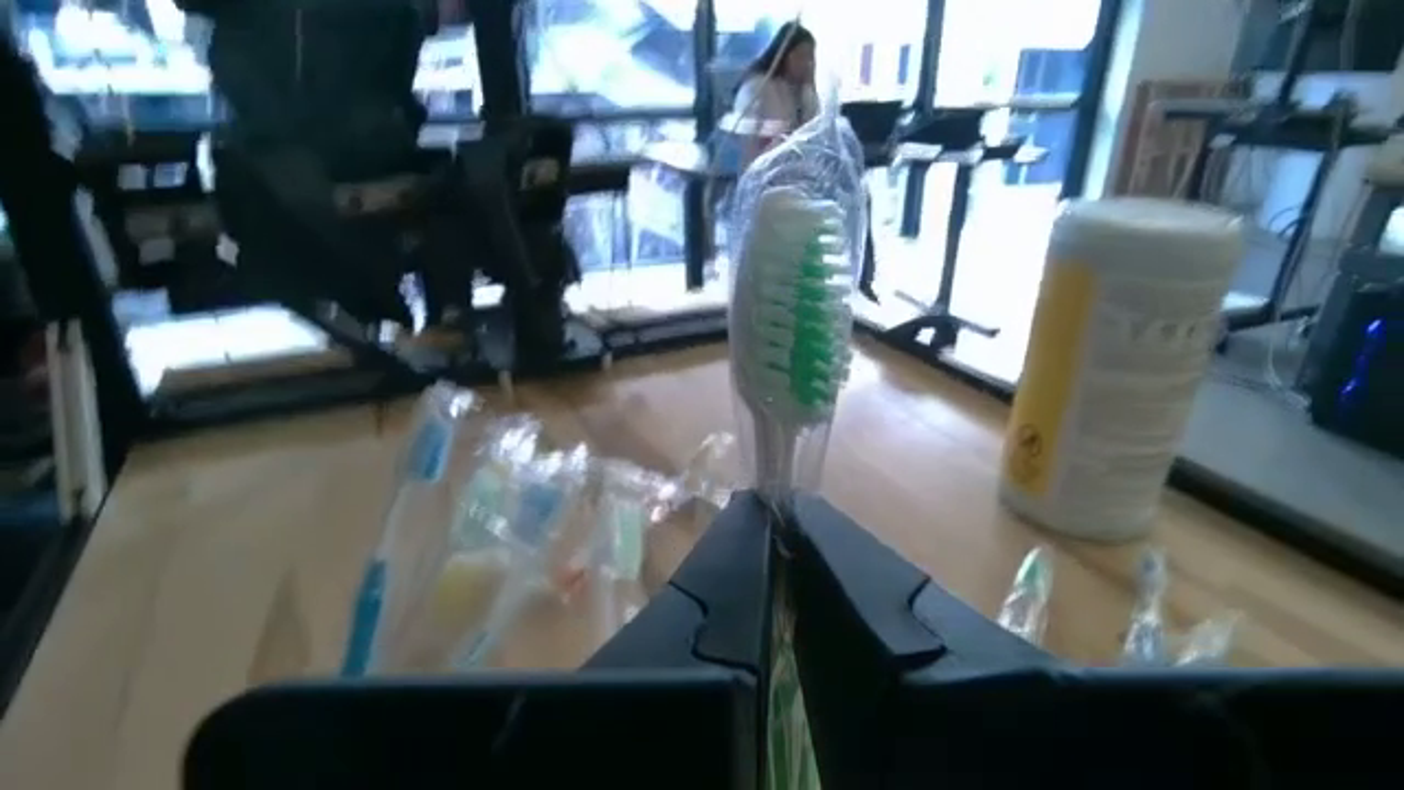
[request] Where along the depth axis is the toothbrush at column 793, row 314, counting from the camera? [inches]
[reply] 3.8 inches
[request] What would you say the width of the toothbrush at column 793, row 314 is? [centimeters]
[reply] 1.6 centimeters
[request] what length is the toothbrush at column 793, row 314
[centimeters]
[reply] 4.2 centimeters
